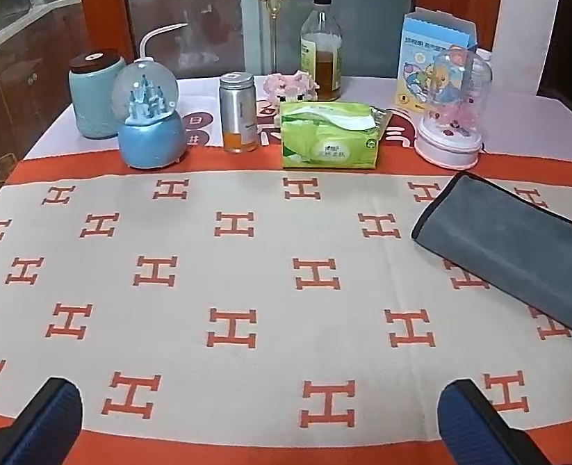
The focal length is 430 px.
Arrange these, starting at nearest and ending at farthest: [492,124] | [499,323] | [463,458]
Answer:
[463,458] → [499,323] → [492,124]

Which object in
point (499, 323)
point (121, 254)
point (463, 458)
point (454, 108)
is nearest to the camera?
point (463, 458)

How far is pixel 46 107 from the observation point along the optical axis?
0.952m

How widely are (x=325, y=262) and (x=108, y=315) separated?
0.786 feet

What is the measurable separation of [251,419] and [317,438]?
0.189ft

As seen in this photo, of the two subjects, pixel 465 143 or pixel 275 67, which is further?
pixel 275 67

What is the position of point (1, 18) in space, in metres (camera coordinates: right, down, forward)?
(-0.662, -0.530, 0.762)

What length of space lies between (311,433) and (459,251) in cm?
26.2

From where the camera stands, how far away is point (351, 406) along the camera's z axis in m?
0.344

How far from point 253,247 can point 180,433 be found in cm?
22.7

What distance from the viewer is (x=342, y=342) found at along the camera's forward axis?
393 millimetres

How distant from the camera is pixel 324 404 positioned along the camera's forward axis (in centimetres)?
34.5

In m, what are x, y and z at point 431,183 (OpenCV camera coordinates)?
(0.208, -0.072, 0.586)

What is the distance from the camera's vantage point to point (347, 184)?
1.889 feet

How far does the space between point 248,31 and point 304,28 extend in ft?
0.669

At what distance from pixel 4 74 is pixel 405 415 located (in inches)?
44.45

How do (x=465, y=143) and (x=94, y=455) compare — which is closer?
(x=94, y=455)

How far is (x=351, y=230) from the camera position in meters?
0.508

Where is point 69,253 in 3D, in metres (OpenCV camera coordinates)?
(-0.263, 0.023, 0.473)

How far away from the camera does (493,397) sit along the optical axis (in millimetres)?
345

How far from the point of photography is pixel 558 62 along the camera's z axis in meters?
2.756

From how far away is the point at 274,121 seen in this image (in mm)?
685

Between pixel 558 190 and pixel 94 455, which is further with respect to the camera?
pixel 558 190
